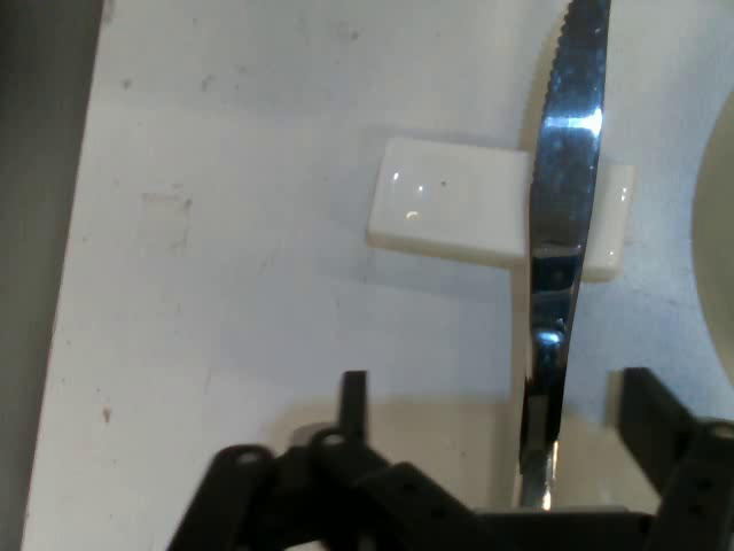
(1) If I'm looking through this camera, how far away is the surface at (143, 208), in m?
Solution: 0.241 m
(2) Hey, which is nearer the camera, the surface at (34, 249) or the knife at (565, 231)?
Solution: the knife at (565, 231)
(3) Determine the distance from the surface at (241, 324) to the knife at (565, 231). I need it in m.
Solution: 0.107 m
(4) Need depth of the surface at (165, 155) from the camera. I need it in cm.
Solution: 24.2 cm
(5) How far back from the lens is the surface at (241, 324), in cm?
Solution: 22.9 cm
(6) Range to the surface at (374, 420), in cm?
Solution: 21.5 cm
